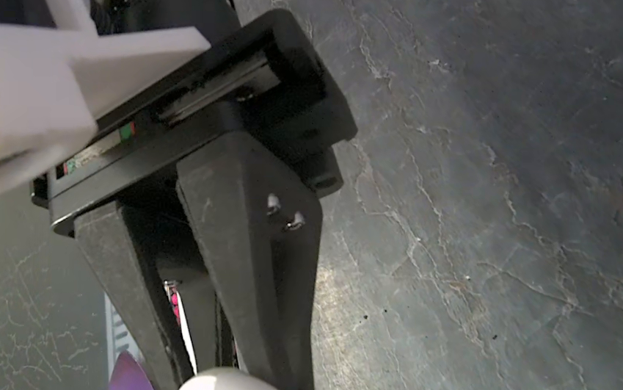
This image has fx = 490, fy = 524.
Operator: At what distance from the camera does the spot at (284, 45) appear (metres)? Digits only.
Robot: 0.133
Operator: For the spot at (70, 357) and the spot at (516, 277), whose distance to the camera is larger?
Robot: spot at (70, 357)
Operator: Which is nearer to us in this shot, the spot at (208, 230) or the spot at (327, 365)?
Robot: spot at (208, 230)
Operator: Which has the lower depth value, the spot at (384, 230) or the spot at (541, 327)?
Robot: spot at (541, 327)
